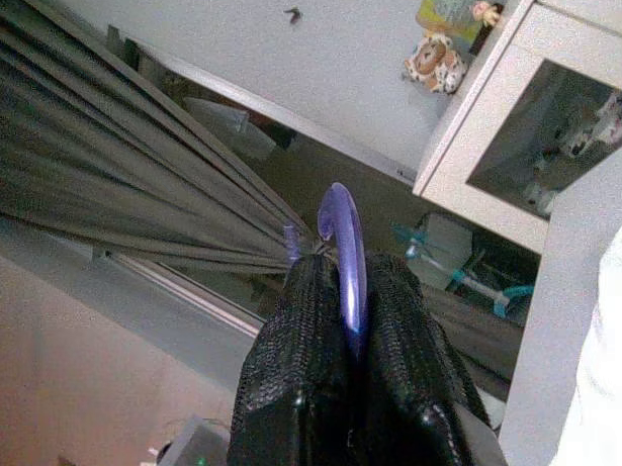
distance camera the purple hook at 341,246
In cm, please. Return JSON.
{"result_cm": 7.7}
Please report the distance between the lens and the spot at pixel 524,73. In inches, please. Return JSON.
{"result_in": 26.8}
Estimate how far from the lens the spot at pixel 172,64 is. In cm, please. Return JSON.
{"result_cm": 131.5}
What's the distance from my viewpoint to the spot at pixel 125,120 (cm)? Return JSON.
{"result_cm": 128.9}
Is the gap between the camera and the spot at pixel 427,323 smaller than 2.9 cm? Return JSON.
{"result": false}
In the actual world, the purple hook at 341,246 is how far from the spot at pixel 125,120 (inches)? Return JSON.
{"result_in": 55.0}
